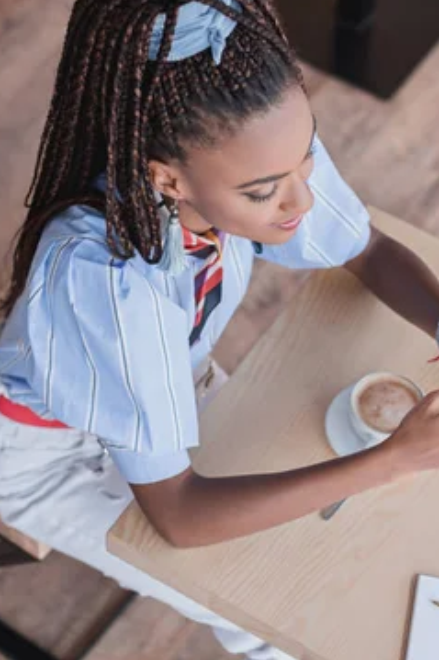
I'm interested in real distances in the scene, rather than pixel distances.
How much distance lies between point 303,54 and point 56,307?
1.79 meters

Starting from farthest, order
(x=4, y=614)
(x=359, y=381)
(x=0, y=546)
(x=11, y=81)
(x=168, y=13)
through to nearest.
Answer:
(x=11, y=81) > (x=4, y=614) > (x=0, y=546) > (x=359, y=381) > (x=168, y=13)

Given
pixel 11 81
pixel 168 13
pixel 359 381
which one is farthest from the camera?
pixel 11 81

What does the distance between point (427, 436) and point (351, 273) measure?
1.15 ft

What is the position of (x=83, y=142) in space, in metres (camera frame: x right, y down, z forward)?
(-0.14, -0.19, 1.19)

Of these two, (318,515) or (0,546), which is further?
(0,546)

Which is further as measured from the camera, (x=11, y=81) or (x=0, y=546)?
(x=11, y=81)

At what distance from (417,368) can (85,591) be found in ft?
2.96

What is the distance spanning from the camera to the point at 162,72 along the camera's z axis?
107 centimetres

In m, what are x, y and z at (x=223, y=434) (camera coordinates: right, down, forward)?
(0.00, 0.12, 1.31)

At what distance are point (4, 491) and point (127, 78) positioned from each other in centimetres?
64

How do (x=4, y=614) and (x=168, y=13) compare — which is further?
(x=4, y=614)

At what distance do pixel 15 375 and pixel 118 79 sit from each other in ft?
1.48

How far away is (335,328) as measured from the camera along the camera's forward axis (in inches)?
55.3

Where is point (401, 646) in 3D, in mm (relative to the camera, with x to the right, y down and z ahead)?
(187, 325, 1145)

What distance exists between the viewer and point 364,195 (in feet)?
8.27

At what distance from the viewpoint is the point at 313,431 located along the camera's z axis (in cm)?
131

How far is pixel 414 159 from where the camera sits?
2.60m

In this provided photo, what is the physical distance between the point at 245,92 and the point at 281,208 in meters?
0.15

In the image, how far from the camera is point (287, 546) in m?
1.22

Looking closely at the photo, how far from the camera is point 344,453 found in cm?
128

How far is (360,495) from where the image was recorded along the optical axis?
1.25 m

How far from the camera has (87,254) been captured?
3.86 ft
